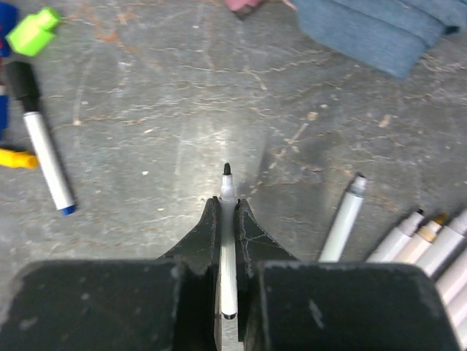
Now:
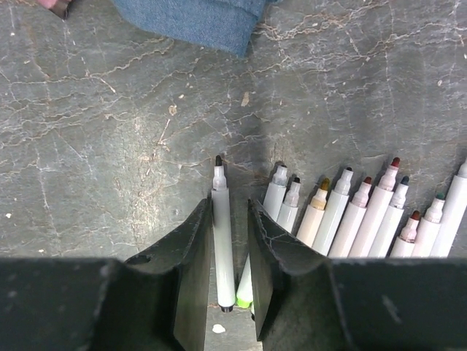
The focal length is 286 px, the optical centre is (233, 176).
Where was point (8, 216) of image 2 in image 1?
[144, 173]
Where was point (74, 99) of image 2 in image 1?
[227, 89]
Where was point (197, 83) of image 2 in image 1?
[342, 97]
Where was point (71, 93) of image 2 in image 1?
[227, 83]
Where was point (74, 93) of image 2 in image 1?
[229, 83]
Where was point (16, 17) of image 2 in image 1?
[203, 14]
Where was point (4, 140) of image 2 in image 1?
[161, 110]
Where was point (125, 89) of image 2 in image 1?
[274, 89]
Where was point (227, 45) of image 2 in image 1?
[393, 69]
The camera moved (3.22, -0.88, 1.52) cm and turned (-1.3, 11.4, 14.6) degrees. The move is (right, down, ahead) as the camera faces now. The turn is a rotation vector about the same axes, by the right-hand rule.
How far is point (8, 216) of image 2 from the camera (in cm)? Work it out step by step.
Match in image 1: (144, 173)
Lens distortion: small
With the camera's turn undone = (144, 173) rotated by (1.3, -11.4, -14.6) degrees = (79, 198)
Shift in x = 79 - 8 = 71 px
Pixels from centre = 79 - 233 = -154 px
Depth = (focal length * move right - pixels from centre * move ahead) / shift = (286 * 3.22 - (-154) * 1.52) / 71 = (920.92 - (-234.08)) / 71 = 1155 / 71 = 16.3 cm
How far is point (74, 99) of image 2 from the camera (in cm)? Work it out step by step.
Match in image 1: (227, 89)
Lens distortion: small
With the camera's turn undone = (227, 89) rotated by (1.3, -11.4, -14.6) degrees = (146, 91)
Shift in x = 146 - 74 = 72 px
Pixels from centre = 146 - 233 = -87 px
Depth = (focal length * move right - pixels from centre * move ahead) / shift = (286 * 3.22 - (-87) * 1.52) / 72 = (920.92 - (-132.24)) / 72 = 1053.16 / 72 = 14.6 cm
